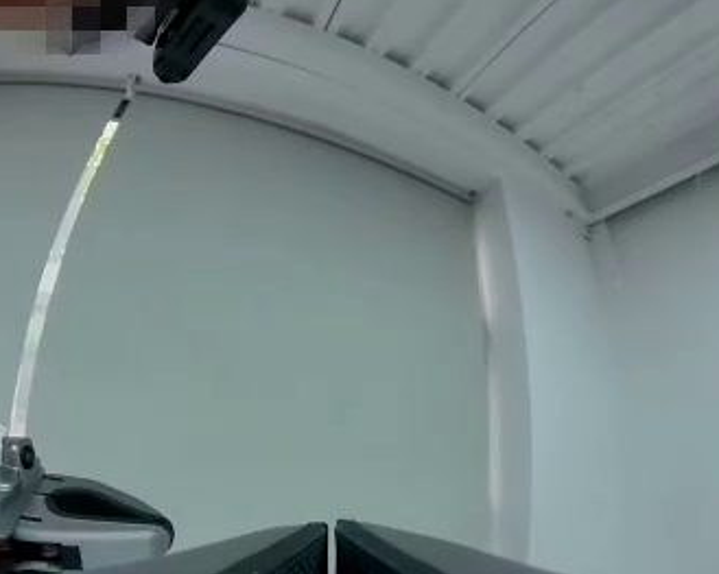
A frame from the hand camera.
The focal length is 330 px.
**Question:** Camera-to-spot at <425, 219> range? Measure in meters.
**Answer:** 1.65 m

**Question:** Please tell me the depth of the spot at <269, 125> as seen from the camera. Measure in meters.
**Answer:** 1.42 m

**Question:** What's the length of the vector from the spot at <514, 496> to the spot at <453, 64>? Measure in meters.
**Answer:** 2.00 m

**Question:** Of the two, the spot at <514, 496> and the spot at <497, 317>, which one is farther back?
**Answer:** The spot at <497, 317>

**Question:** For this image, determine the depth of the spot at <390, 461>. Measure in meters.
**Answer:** 1.09 m

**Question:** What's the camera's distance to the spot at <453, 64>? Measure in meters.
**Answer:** 1.52 m

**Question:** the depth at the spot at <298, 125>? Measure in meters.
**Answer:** 1.49 m

